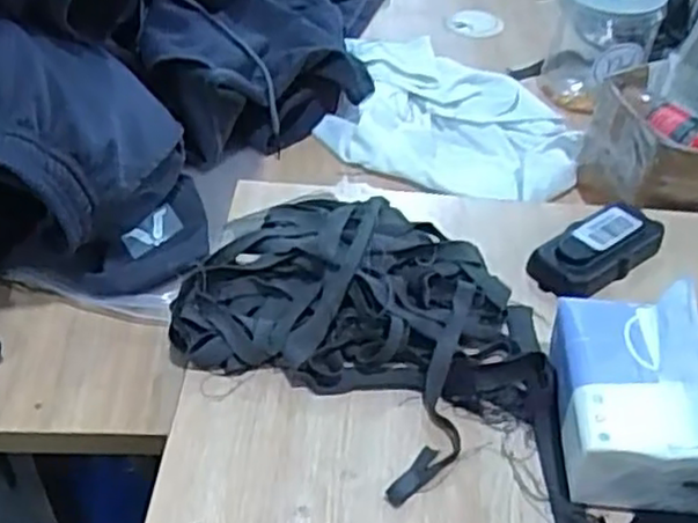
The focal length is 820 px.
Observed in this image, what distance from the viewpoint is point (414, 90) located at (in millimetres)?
822

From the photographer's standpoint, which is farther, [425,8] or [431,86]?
[425,8]

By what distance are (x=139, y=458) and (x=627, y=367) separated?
324 mm

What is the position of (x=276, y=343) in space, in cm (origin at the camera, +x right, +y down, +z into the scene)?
(-4.8, 5.4, 53.5)

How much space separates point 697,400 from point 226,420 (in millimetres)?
270

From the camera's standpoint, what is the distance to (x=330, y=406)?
52.6 cm

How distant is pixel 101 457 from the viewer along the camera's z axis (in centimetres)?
55.7

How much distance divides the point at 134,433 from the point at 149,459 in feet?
0.077

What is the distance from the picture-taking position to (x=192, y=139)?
28.63 inches

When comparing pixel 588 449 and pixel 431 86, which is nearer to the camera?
pixel 588 449

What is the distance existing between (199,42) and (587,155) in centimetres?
35.3

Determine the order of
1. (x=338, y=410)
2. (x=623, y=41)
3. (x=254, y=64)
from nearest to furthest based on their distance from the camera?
1. (x=338, y=410)
2. (x=254, y=64)
3. (x=623, y=41)

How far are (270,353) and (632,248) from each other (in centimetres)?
28.3

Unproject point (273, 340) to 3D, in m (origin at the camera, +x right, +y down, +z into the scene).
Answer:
(-0.050, 0.052, 0.535)

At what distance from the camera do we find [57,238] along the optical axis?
588mm

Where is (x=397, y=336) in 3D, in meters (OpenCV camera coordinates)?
(0.031, 0.049, 0.542)

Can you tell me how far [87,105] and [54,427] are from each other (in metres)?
0.229

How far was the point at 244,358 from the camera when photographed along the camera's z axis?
1.753 feet

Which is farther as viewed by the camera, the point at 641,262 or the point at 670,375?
the point at 641,262

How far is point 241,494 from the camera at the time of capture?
46.6 cm

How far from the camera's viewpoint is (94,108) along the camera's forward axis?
58.3 centimetres

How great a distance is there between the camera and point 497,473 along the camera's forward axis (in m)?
0.494

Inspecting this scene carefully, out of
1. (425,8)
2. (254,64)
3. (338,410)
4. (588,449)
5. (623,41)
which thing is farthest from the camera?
(425,8)
